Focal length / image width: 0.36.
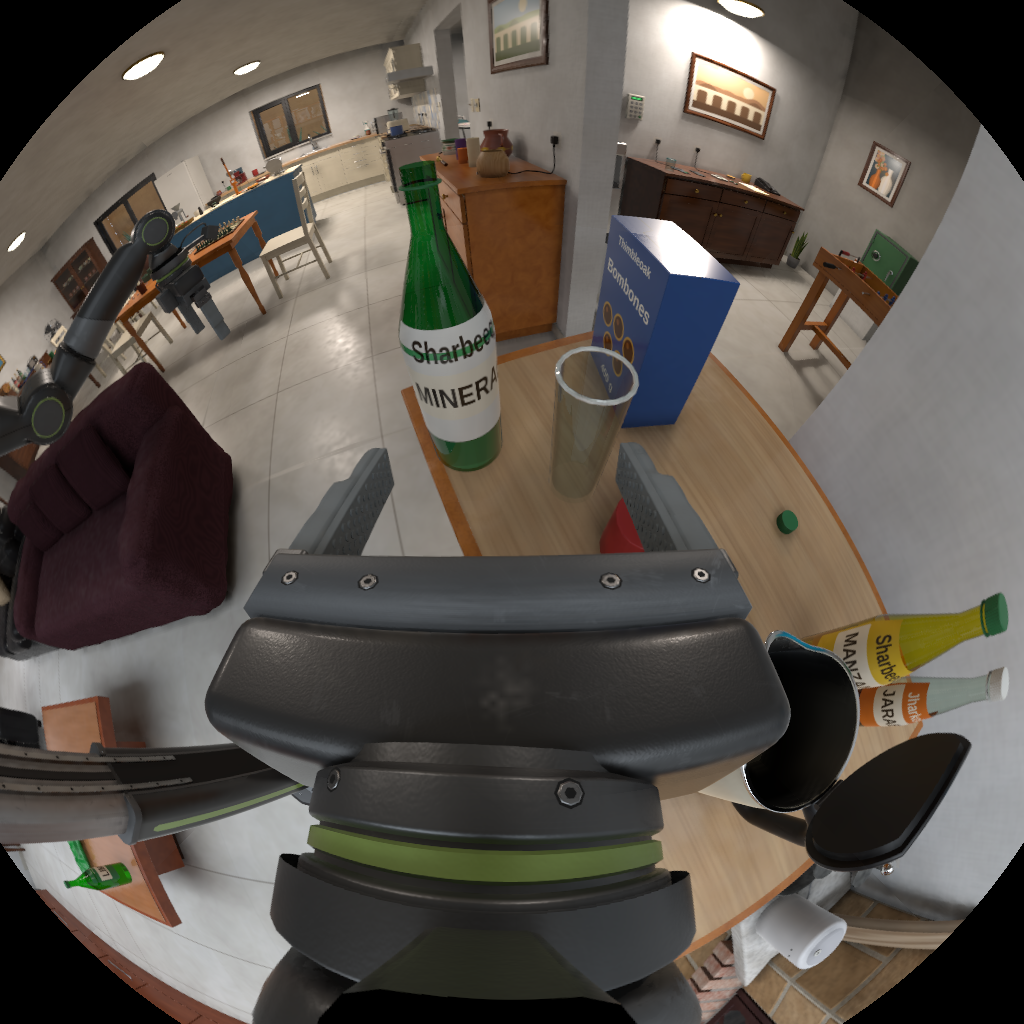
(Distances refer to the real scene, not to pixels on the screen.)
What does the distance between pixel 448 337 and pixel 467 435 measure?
13.3 cm

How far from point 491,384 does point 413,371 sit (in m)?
0.081

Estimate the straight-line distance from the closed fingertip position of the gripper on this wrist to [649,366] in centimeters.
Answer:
31.9

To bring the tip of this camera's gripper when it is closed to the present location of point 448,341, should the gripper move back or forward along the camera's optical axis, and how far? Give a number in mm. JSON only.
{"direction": "forward", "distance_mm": 121}

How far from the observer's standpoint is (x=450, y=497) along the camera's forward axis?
46.1 cm

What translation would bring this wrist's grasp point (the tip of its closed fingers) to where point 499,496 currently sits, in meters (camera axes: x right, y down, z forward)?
(-0.012, 0.003, 0.295)

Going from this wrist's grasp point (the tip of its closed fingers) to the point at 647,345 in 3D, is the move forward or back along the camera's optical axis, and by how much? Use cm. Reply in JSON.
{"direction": "forward", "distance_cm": 20.0}

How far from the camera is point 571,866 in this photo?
0.089 ft

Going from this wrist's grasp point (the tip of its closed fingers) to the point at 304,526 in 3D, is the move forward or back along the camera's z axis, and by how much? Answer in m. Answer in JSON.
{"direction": "back", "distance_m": 0.052}

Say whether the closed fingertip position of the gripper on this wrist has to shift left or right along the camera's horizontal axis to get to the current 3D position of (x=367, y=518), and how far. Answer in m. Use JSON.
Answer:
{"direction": "left", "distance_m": 0.051}

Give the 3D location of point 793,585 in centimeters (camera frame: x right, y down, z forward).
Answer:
(38.4, 10.0, 39.1)

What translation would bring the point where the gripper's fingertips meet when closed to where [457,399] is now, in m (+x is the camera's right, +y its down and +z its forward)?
(-0.049, -0.088, 0.182)

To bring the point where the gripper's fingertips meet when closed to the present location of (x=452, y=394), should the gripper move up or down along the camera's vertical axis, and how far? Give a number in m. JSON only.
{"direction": "up", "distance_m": 0.091}

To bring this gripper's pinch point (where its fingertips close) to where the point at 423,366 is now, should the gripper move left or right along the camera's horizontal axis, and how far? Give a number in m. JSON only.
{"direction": "left", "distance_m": 0.075}

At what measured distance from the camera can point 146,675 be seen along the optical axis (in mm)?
1049

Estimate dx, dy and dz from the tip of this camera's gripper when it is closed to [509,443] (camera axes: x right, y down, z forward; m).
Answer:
(0.001, -0.071, 0.330)

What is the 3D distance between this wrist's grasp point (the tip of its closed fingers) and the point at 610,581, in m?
0.101

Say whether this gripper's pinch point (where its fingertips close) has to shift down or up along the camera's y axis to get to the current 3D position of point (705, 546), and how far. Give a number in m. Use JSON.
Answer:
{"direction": "down", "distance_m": 0.032}

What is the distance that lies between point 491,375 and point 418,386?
7.3 cm

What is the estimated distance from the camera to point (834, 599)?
1.235 ft
